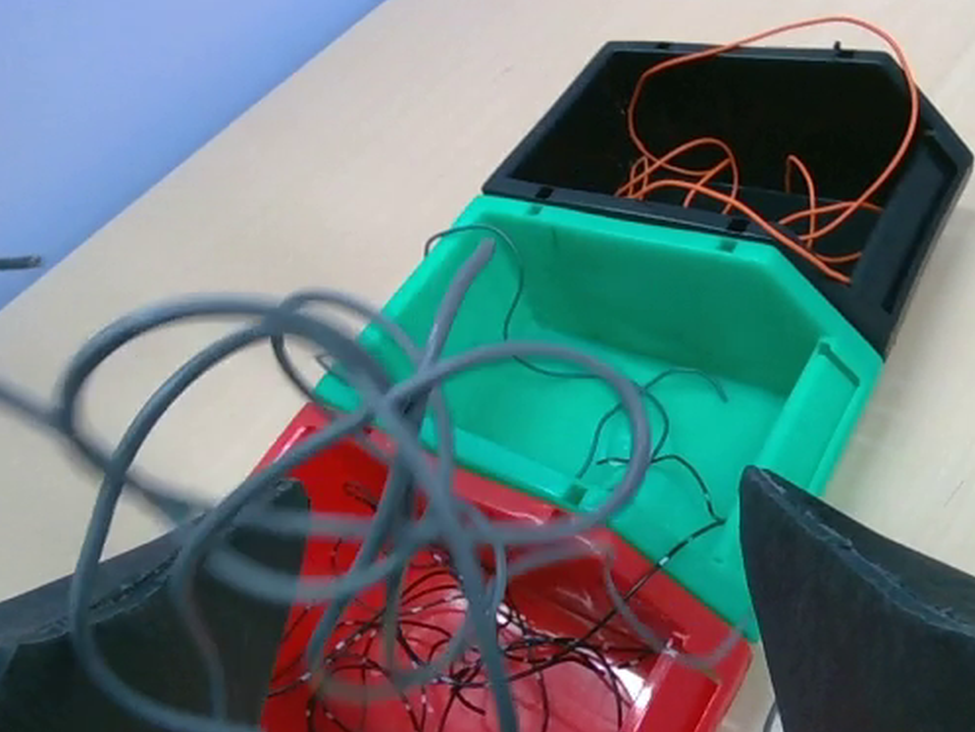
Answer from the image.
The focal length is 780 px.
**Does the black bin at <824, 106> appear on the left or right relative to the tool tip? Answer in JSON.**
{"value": "right"}

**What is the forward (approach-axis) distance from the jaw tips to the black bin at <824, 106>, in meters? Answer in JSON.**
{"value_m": 0.236}

